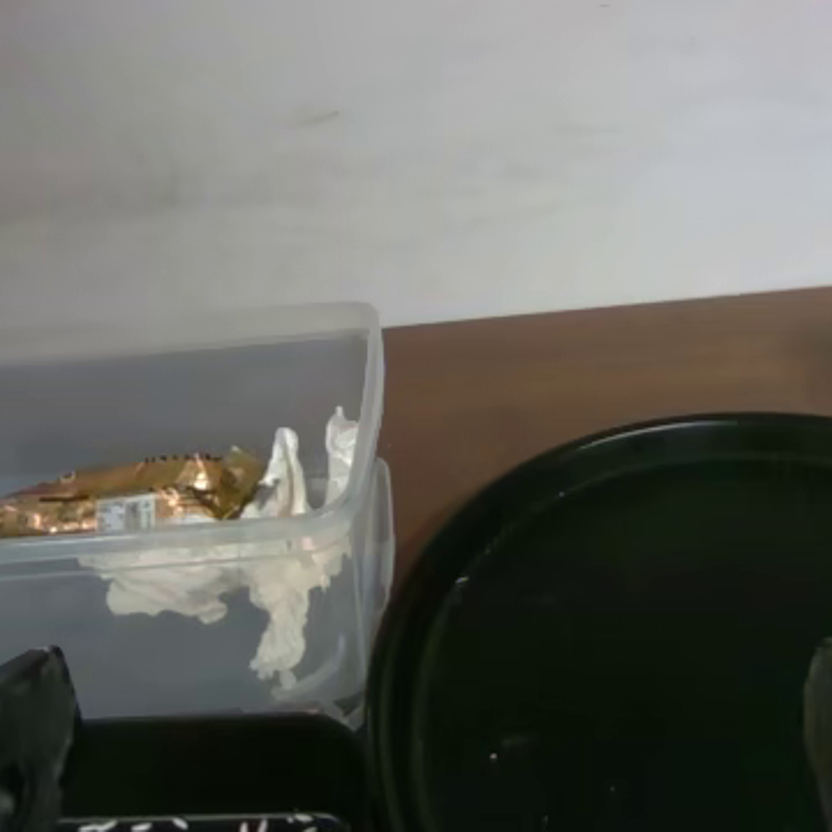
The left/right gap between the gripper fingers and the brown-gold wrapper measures 5.7 inches left.
